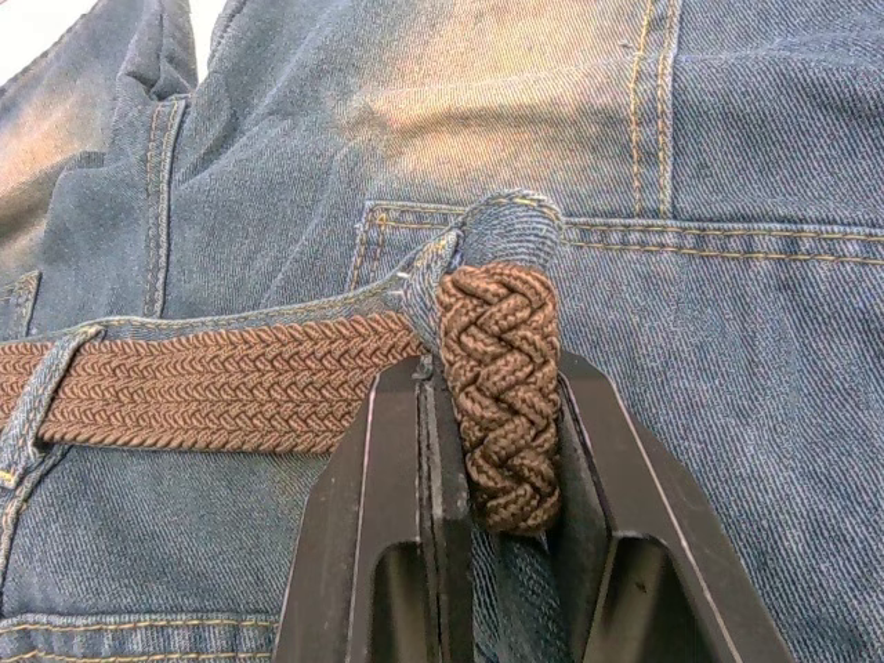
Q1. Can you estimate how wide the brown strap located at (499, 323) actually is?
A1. 1.4 cm.

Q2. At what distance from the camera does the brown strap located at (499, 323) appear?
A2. 7.3 cm.

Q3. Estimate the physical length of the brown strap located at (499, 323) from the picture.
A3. 3.6 cm.

